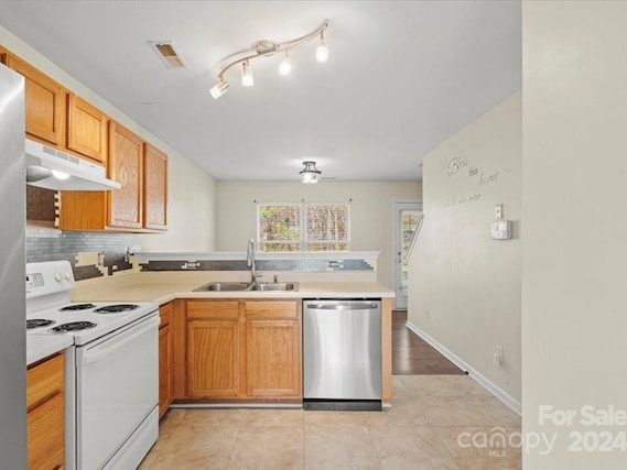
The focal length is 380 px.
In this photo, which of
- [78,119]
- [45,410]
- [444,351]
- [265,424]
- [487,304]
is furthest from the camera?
[444,351]

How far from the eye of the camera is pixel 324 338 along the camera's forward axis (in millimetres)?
2837

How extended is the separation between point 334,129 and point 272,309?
1934 mm

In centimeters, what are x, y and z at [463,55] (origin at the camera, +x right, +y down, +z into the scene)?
(90, -108, 230)

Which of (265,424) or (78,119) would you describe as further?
(265,424)

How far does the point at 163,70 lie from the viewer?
2.44 metres

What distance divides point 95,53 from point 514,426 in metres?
3.62

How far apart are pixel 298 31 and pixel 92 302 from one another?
2.10 metres

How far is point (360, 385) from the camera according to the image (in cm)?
285

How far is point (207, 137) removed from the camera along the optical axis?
4030 mm

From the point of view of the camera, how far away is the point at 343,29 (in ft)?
6.55

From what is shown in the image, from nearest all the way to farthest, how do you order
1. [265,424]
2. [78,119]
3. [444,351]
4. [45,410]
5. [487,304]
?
[45,410] → [78,119] → [265,424] → [487,304] → [444,351]

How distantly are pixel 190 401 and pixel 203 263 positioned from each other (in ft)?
3.87

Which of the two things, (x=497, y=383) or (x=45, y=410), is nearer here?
(x=45, y=410)

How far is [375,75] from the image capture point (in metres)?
2.55

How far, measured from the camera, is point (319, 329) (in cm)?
284

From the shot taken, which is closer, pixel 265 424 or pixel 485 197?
pixel 265 424

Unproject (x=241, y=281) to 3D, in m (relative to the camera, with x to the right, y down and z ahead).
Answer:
(-0.66, 0.42, 3.42)

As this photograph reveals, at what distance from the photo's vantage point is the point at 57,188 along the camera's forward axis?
232cm

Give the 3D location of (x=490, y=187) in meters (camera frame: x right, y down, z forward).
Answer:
(1.49, -0.40, 3.23)

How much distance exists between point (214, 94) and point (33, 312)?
164 cm

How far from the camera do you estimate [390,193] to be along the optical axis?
715 cm

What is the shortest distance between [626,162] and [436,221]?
400cm
